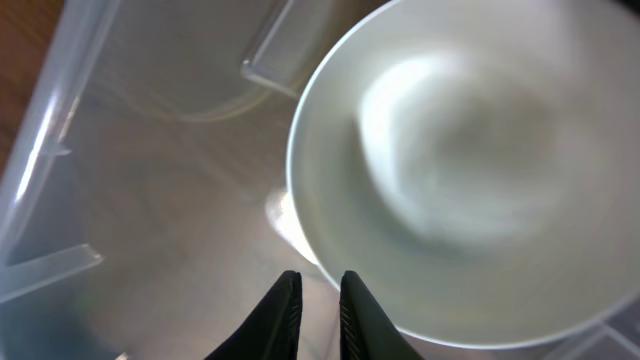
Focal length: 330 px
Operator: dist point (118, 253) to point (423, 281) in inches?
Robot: 8.2
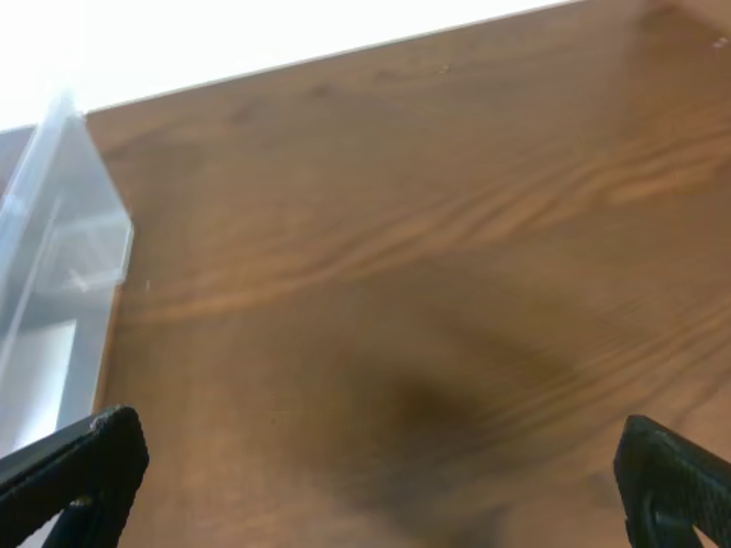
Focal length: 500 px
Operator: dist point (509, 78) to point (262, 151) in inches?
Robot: 10.6
